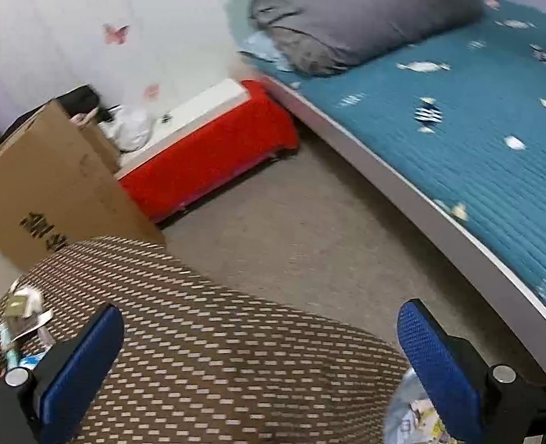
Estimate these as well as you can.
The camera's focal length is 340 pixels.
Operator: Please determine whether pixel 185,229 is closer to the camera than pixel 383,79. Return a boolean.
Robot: False
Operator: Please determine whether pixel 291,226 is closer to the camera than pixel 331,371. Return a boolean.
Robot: False
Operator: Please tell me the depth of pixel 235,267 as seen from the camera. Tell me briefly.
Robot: Somewhere near 129 centimetres.
